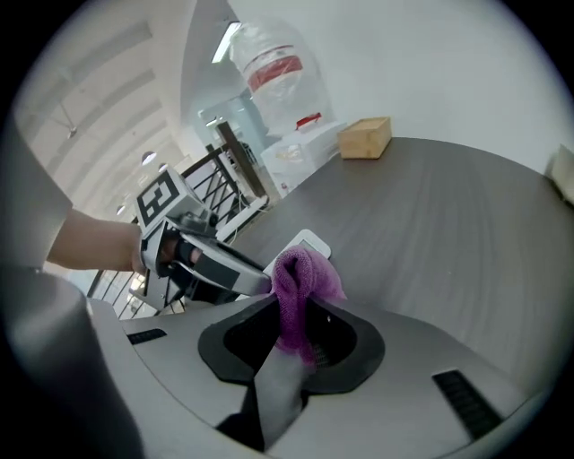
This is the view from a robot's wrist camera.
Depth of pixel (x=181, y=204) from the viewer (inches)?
I'd estimate 4.5 inches.
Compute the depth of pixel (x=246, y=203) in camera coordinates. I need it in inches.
Looks like 74.3 inches.
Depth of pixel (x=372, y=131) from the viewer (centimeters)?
26.2 centimeters from the camera.
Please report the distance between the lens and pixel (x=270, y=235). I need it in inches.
Its depth is about 10.2 inches.
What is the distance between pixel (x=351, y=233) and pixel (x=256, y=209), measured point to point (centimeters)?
Approximately 179.4 centimeters.
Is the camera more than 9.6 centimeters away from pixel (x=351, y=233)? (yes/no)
yes
